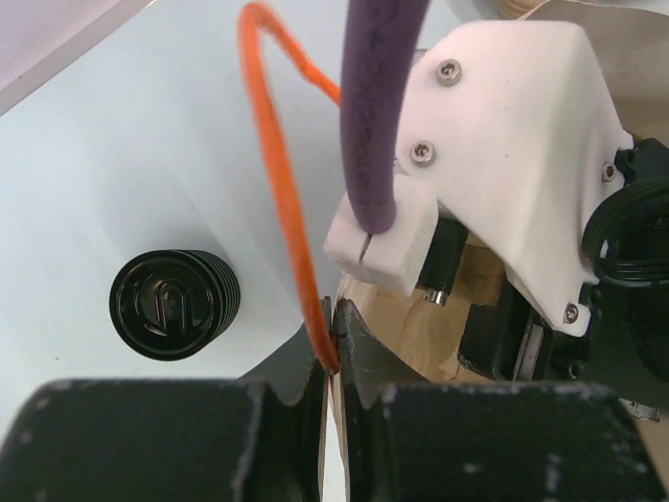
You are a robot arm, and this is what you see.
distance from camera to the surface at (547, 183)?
I'd say 9.5 cm.
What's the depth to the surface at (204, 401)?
The camera is 3.3 cm from the surface at (204, 401).
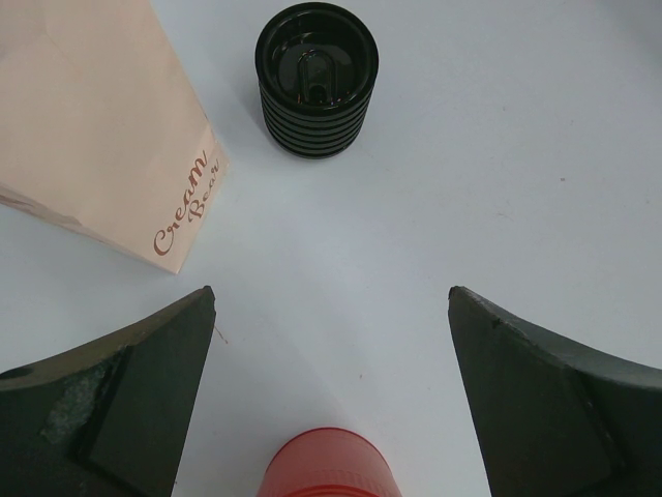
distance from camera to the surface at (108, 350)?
I'd say 8.9 cm.
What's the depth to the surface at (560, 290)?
The camera is 35.1 cm from the surface at (560, 290).
